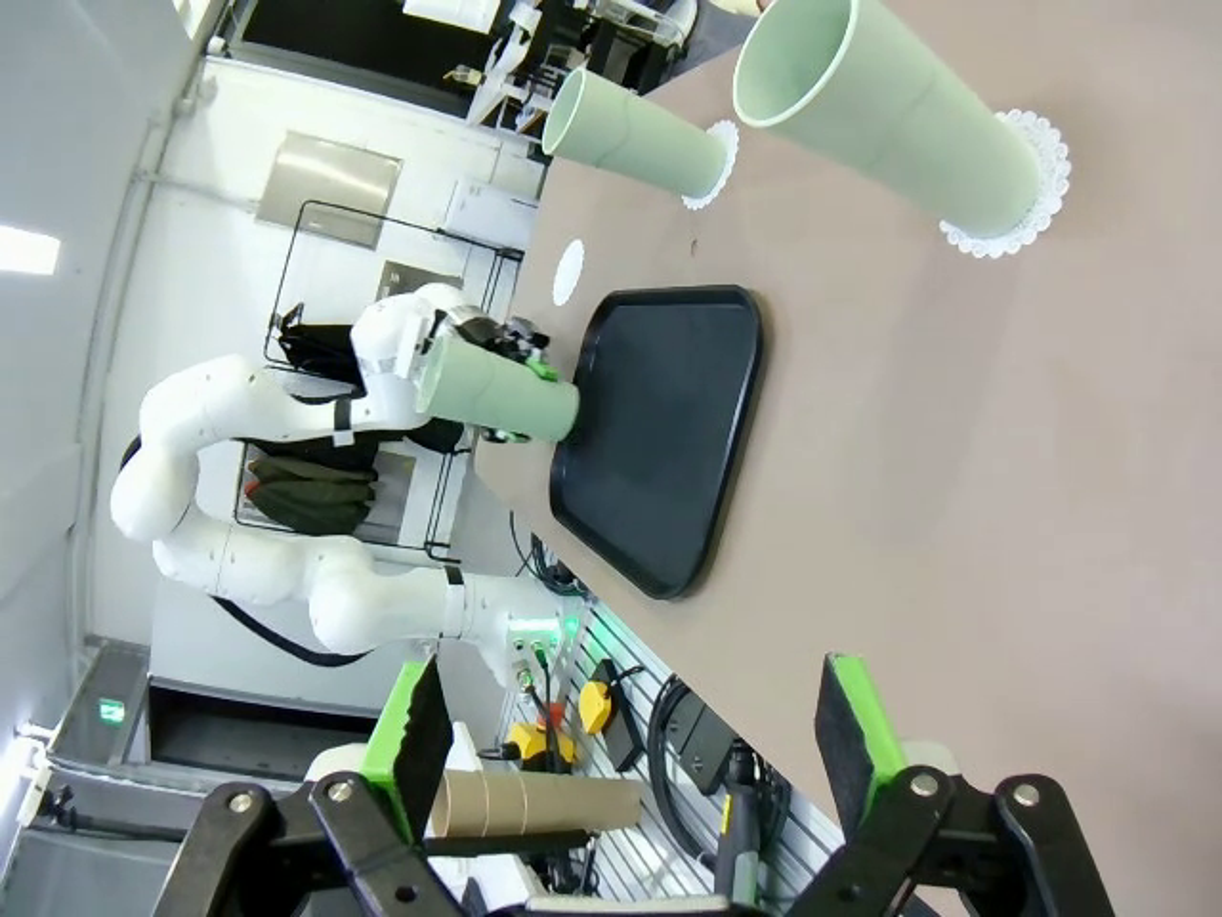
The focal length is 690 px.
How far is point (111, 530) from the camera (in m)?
3.721
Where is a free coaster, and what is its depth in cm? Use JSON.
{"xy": [568, 270], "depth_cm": 93.8}
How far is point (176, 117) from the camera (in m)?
3.335
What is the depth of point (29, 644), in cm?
295.2
